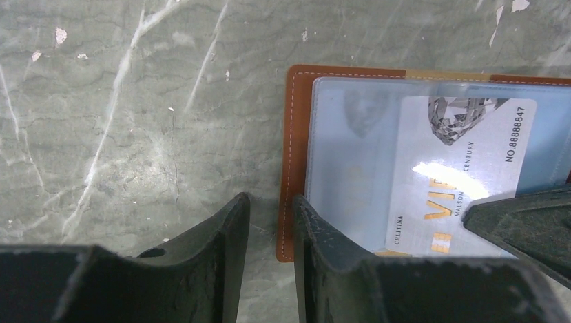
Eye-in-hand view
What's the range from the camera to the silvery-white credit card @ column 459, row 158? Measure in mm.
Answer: 144 mm
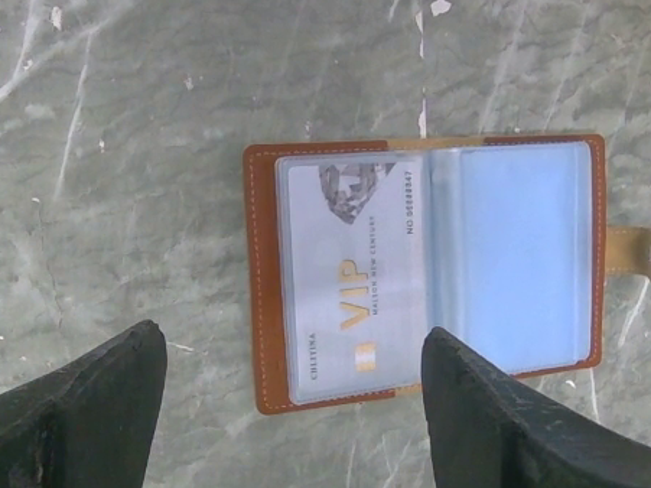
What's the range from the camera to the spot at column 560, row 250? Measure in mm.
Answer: 265 mm
